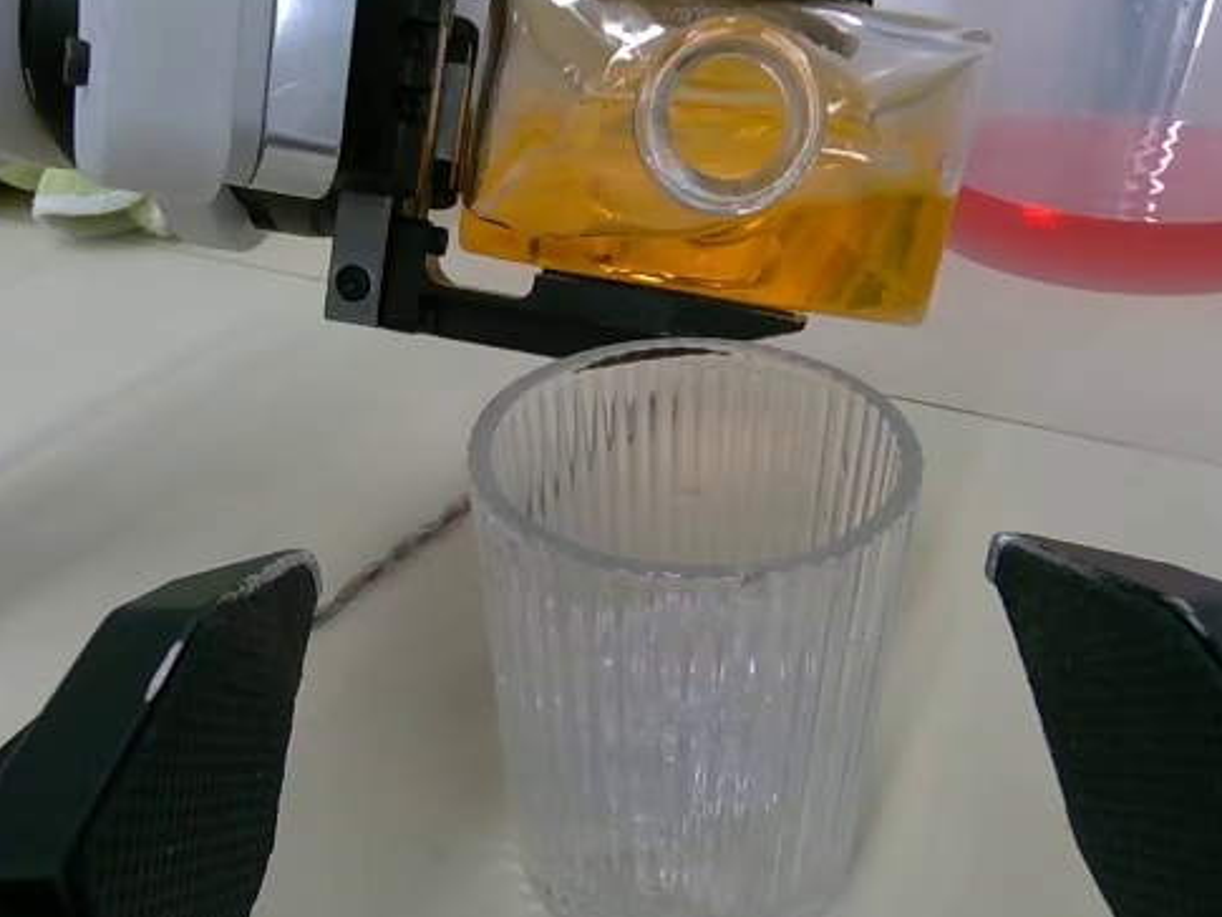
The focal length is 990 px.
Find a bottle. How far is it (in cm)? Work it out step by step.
Position in the image: (742, 147)
Endpoints: (483, 98), (957, 182)
Apparent size = √((957 − 483)² + (182 − 98)²) = 481 px
Actual size ≈ 8.0 cm
Depth = focal length × actual size ÷ apparent size = 990 × 8.0 ÷ 481 = 16.5 cm
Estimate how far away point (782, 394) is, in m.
0.165
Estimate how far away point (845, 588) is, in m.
0.130
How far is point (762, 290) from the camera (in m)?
0.174
